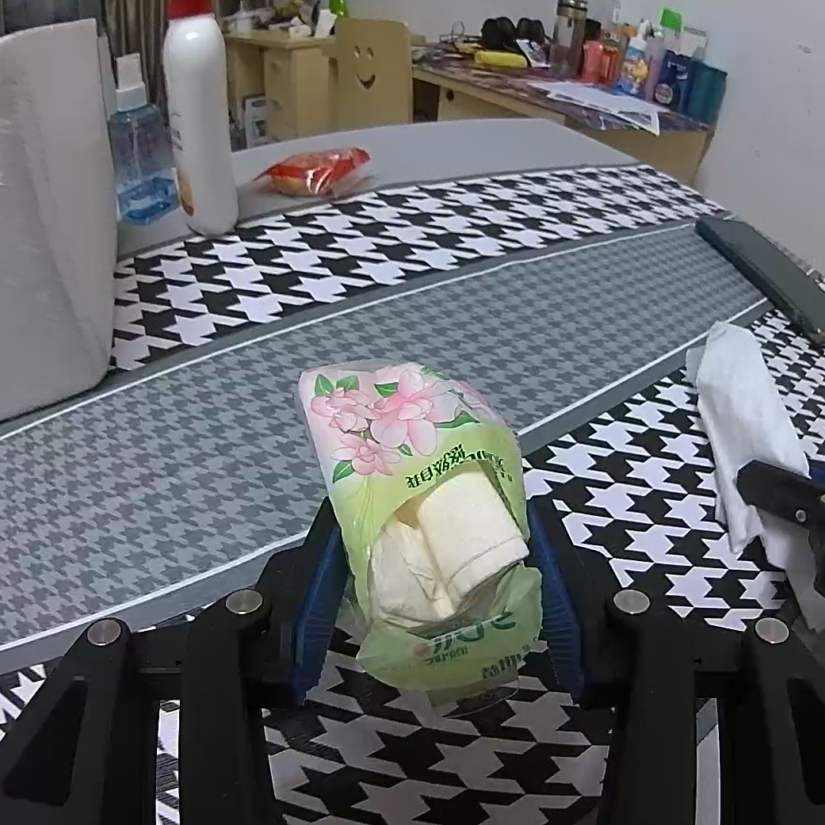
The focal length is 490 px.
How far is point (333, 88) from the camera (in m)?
1.233
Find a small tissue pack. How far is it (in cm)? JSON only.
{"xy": [421, 468], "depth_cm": 11.1}
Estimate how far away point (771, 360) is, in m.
0.249
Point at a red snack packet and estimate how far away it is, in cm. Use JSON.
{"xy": [328, 172], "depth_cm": 32.1}
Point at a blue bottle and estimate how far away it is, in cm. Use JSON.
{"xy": [139, 132], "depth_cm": 26.4}
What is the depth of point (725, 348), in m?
0.199
